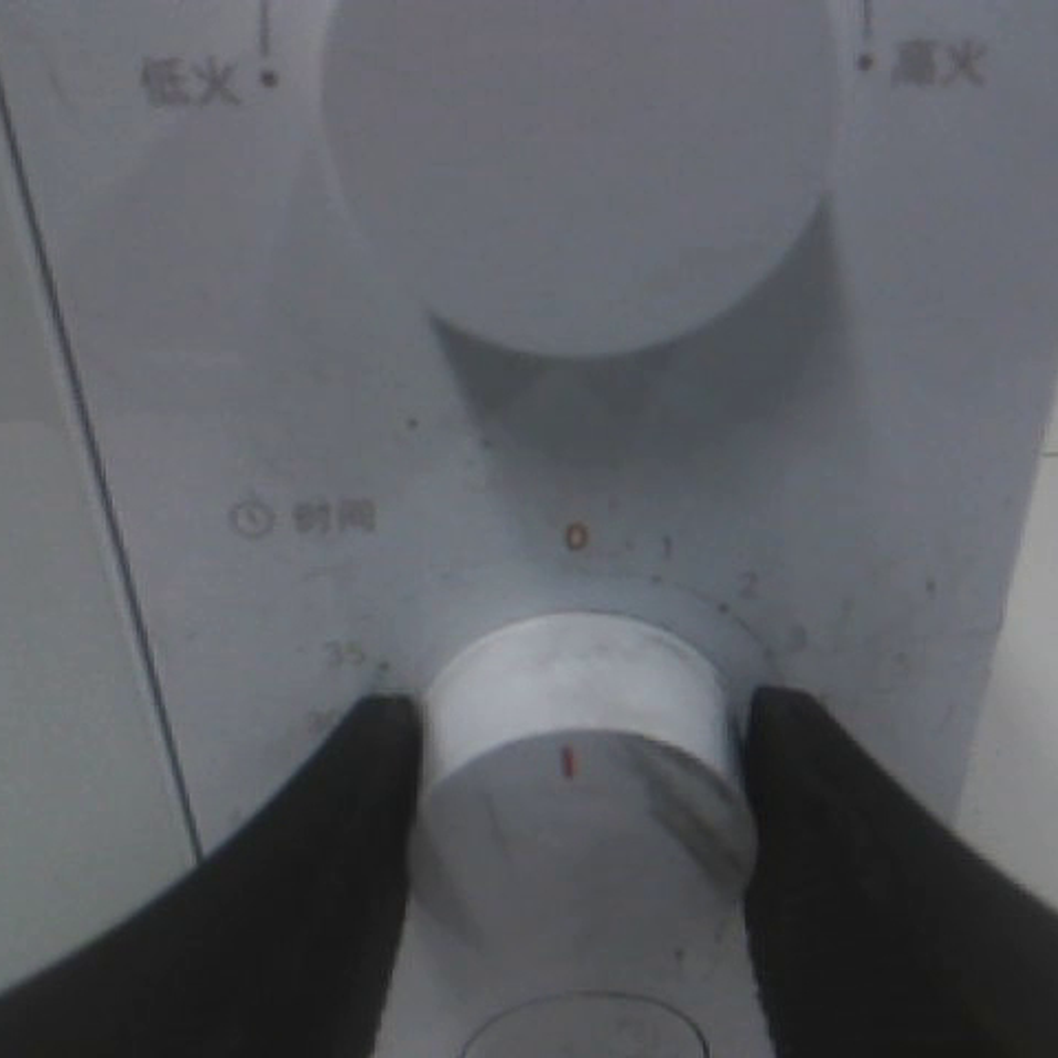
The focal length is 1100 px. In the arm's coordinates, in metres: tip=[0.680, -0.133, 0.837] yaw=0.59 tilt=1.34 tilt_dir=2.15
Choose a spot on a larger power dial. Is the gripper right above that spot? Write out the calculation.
Larger power dial: pixel (585, 155)
Spot straight below the gripper: (574, 772)
Offset right in the picture ≈ -0.002 m
Offset up in the picture ≈ -0.003 m
Picture right, in the arm's axes = (cos(yaw), sin(yaw)) = (cos(0.59), sin(0.59)) = (0.831, 0.556)
Picture up, in the arm's axes = (-sin(yaw), cos(yaw)) = (-0.556, 0.831)
Move = offset right * picture right + offset up * picture up = -0.002 * (0.831, 0.556) + (-0.003) * (-0.556, 0.831) = (0.000, -0.004) m
Goal = tip + move = (0.680, -0.133) + (0.000, -0.004) = (0.680, -0.137) m
Length of the move = sqrt(0.000^2 + (-0.004)^2) = 0.004 m
Lined up (within 0.02 m)? 0.004 < 0.02, so yes
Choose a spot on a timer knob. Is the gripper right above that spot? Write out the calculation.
Timer knob: pixel (574, 772)
Spot straight below the gripper: (574, 772)
Offset right in the picture ≈ -0.001 m
Offset up in the picture ≈ -0.009 m
Picture right, in the arm's axes = (cos(yaw), sin(yaw)) = (cos(0.59), sin(0.59)) = (0.831, 0.556)
Picture up, in the arm's axes = (-sin(yaw), cos(yaw)) = (-0.556, 0.831)
Move = offset right * picture right + offset up * picture up = -0.001 * (0.831, 0.556) + (-0.009) * (-0.556, 0.831) = (0.004, -0.008) m
Goal = tip + move = (0.680, -0.133) + (0.004, -0.008) = (0.684, -0.141) m
Length of the move = sqrt(0.004^2 + (-0.008)^2) = 0.009 m
Lined up (within 0.02 m)? 0.009 < 0.02, so yes
